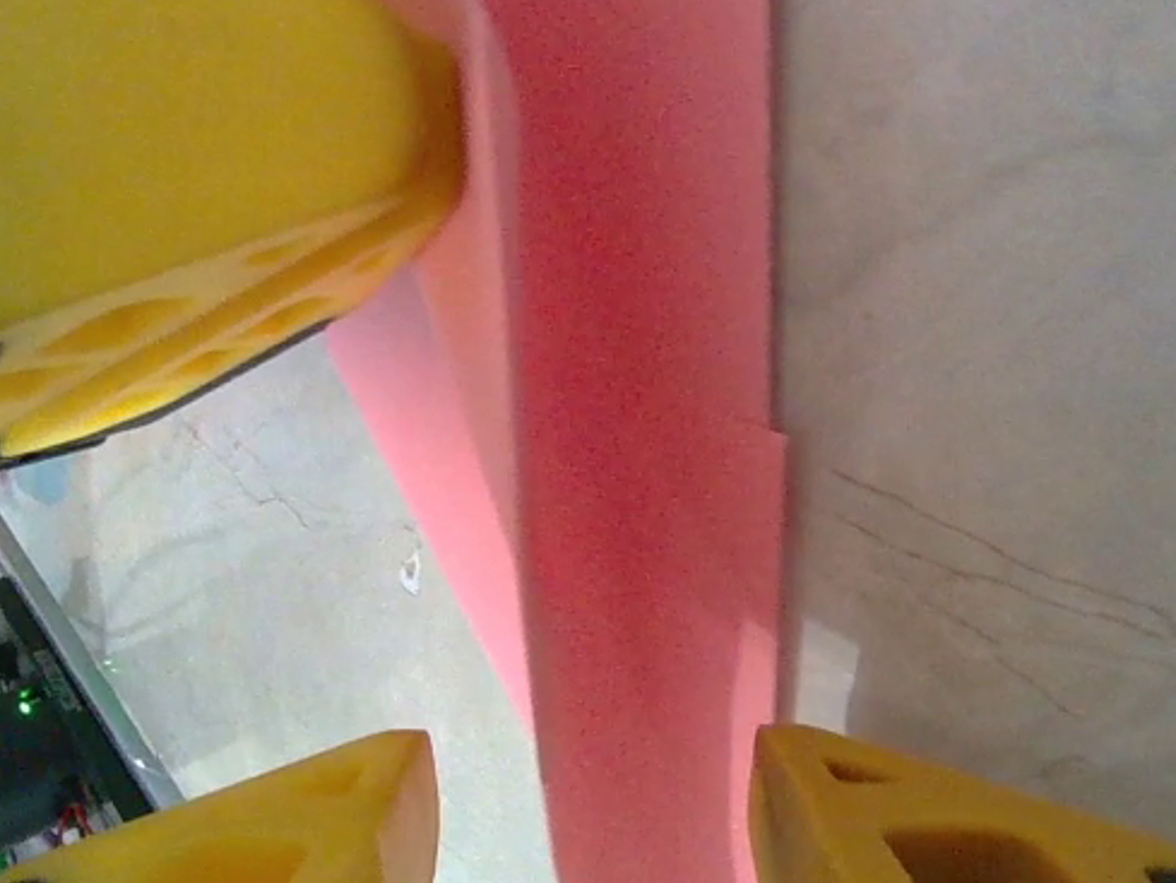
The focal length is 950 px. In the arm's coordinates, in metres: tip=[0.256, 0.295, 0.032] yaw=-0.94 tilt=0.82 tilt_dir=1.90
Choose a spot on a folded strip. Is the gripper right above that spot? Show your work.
Folded strip: at (636, 448)
Going straight down, the gripper lands at: (725, 701)
Offset right in the picture ≈ -0.012 m
Offset up in the picture ≈ 0.027 m
Picture right, in the arm's axes = (cos(yaw), sin(yaw)) = (cos(-0.94), sin(-0.94)) = (0.590, -0.808)
Picture up, in the arm's axes = (-sin(yaw), cos(yaw)) = (0.808, 0.590)
Move = offset right × picture right + offset up × picture up = -0.012 × (0.590, -0.808) + 0.027 × (0.808, 0.590) = (0.015, 0.026) m
Target = tip + move = (0.256, 0.295) + (0.015, 0.026) = (0.271, 0.321) m
Length of the move = √(0.015² + 0.026²) = 0.030 m
Lined up (within 0.02 m)? 0.030 ≥ 0.02, so no
